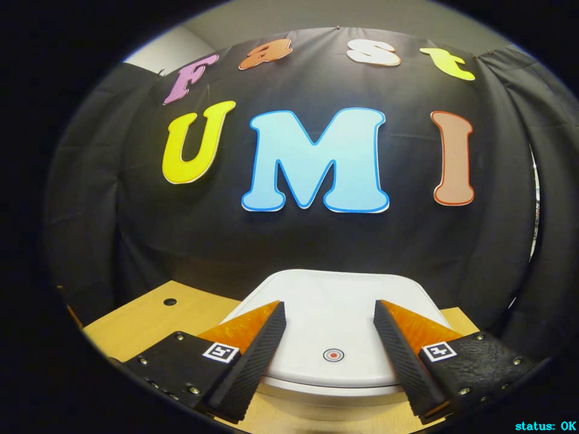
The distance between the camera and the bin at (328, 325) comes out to 0.152 metres.
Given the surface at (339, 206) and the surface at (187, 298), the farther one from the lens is the surface at (187, 298).
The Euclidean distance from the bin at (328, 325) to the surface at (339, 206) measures 0.324 metres.
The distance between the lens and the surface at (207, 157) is 0.532 metres.
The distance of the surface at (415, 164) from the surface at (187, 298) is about 0.907 metres.
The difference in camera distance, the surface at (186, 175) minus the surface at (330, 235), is 0.101 metres.
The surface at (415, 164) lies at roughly 0.381 metres from the camera.
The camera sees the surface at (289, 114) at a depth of 0.453 metres.
